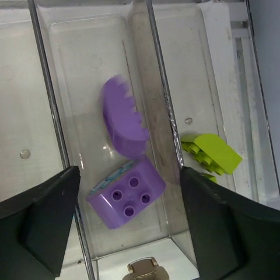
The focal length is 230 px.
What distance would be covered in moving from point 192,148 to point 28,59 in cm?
16.4

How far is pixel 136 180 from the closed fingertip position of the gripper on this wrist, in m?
0.034

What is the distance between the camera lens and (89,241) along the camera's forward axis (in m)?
0.212

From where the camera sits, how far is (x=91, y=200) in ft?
0.588

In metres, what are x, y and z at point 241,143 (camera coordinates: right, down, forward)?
(0.108, 0.004, 0.249)

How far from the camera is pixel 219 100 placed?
0.239 metres

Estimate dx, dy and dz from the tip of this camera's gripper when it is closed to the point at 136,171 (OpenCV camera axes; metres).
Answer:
(0.004, 0.005, 0.032)

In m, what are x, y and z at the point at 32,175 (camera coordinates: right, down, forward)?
(-0.095, 0.032, 0.199)

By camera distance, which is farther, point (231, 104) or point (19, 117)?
point (231, 104)

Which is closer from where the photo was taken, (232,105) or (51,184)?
(51,184)

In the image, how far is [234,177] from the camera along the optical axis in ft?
0.809

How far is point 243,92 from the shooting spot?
0.861 ft

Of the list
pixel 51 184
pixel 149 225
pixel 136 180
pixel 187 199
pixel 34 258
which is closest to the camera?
pixel 34 258

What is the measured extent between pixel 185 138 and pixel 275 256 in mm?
163

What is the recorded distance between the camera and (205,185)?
0.107 m

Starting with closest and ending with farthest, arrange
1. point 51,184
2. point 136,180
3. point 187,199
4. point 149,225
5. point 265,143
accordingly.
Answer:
1. point 51,184
2. point 187,199
3. point 136,180
4. point 149,225
5. point 265,143

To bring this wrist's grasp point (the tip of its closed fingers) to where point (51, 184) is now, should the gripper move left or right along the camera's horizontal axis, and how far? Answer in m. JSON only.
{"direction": "left", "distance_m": 0.034}

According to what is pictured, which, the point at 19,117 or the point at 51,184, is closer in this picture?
the point at 51,184

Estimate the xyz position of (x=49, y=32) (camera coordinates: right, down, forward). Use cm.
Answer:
(-8.1, -9.6, 19.9)

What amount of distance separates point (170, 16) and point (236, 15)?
0.273ft

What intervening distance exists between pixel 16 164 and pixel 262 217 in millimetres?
192

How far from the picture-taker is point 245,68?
263mm

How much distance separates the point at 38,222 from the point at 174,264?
18.9 centimetres

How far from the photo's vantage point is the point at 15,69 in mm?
193

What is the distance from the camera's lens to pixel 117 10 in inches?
8.31

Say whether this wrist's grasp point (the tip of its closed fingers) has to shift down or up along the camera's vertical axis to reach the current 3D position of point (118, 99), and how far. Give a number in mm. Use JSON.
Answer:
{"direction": "up", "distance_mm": 53}

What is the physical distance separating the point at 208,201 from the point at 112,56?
16.4 cm
